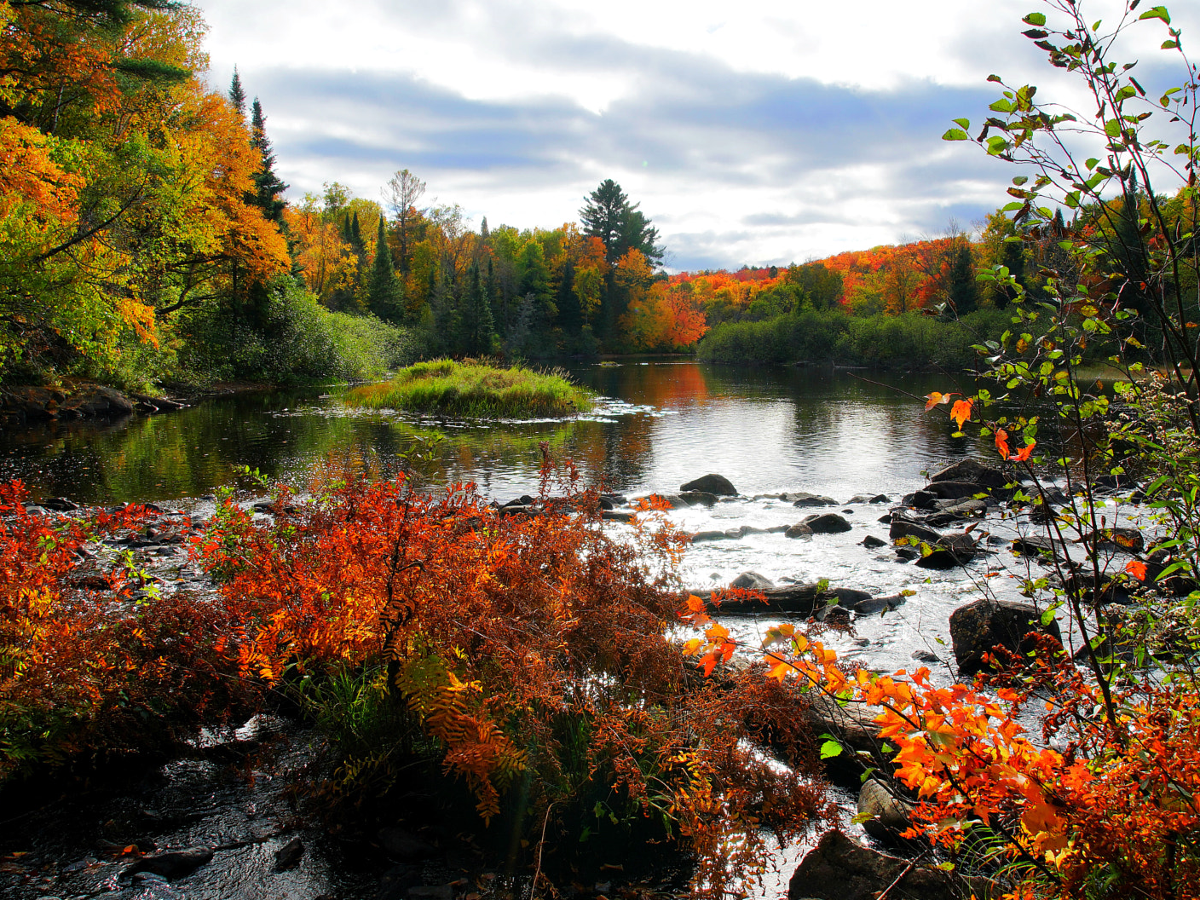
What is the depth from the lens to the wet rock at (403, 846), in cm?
471.9
